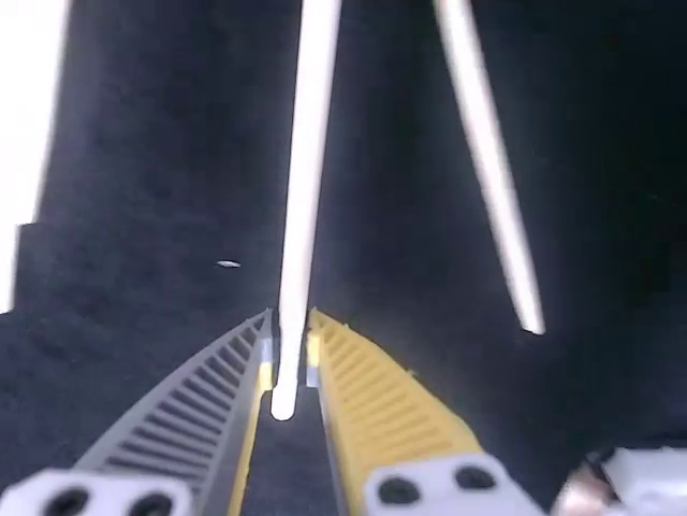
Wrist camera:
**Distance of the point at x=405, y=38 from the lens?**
About 13.1 centimetres

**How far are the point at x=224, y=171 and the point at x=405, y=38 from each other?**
About 6.4 centimetres

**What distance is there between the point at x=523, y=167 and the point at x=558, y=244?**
About 2.7 centimetres

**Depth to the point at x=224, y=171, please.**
About 14.8 centimetres

